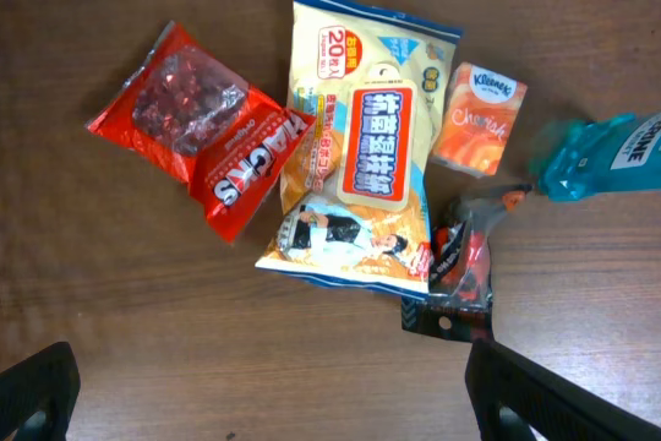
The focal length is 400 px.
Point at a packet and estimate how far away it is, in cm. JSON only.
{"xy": [189, 115], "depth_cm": 30.2}
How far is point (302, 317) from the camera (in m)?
0.335
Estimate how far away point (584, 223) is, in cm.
32.8
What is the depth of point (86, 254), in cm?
33.9
